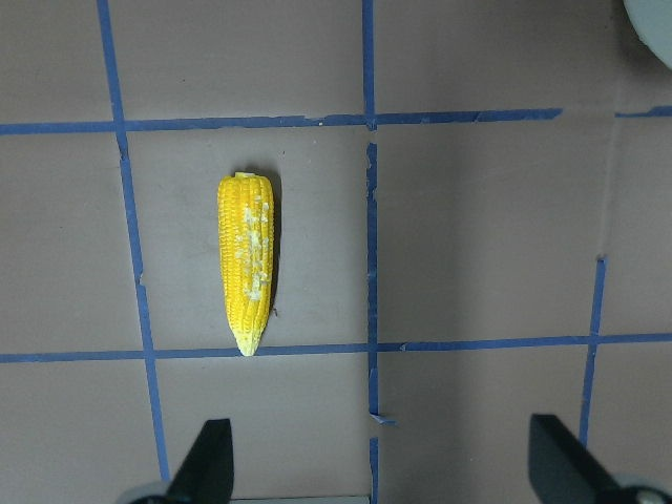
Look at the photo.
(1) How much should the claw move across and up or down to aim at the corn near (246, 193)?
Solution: Left: 10 centimetres, then up: 8 centimetres.
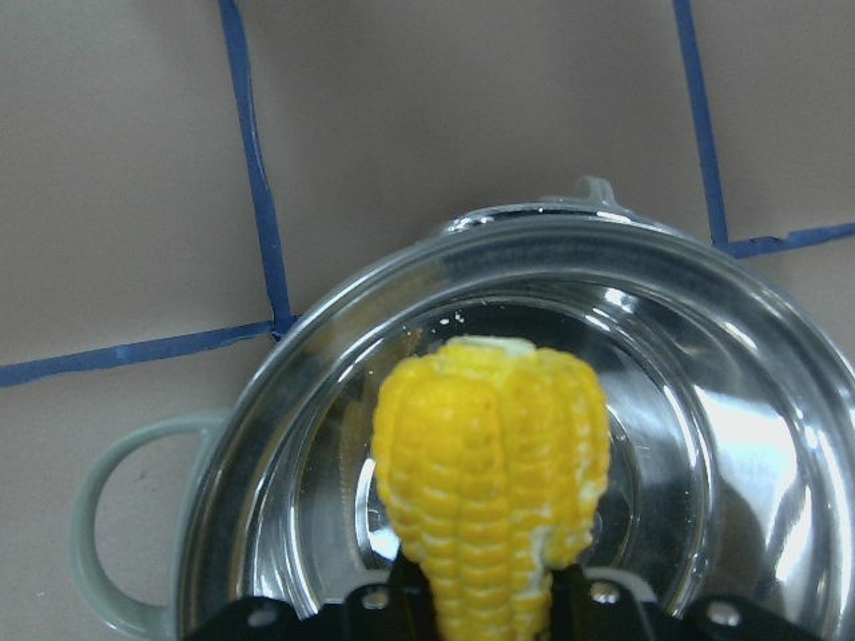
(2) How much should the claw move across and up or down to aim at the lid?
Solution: Right: 11 centimetres, then up: 1 centimetre.
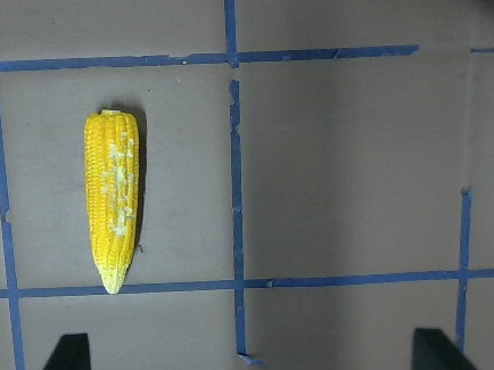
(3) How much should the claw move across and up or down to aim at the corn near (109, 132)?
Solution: Left: 10 centimetres, then up: 4 centimetres.
